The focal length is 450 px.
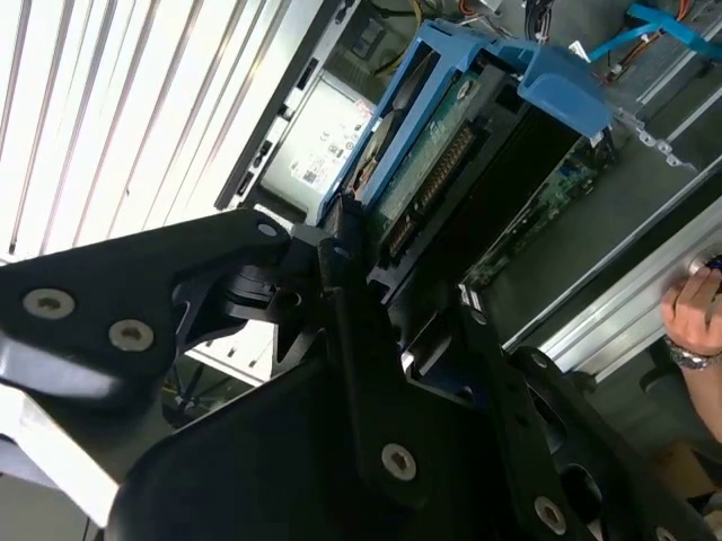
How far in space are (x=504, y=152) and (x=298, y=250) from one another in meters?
0.059

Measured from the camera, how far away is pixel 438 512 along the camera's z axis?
0.066 meters

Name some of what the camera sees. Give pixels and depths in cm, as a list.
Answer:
- disk (434,148): 12.8 cm

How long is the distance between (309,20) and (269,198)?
6.03 inches

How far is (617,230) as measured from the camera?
434 mm

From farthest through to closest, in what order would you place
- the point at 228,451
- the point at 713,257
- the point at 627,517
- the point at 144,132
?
the point at 713,257, the point at 144,132, the point at 627,517, the point at 228,451

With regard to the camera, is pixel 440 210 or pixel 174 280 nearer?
pixel 174 280

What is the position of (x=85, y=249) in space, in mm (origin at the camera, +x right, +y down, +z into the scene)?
(-48, -3, 78)

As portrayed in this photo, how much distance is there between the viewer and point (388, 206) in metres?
0.143

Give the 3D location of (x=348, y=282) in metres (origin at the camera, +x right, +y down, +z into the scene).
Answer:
(-0.003, 0.003, 0.104)

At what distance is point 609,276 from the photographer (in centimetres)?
42.8

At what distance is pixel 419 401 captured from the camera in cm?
8.5

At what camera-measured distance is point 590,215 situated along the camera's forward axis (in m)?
0.497

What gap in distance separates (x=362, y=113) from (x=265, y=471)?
0.351 metres

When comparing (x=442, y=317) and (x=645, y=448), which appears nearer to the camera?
(x=442, y=317)

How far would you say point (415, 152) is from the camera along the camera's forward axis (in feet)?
0.467

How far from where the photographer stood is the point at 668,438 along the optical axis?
6.588ft

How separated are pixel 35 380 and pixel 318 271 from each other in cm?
6.3
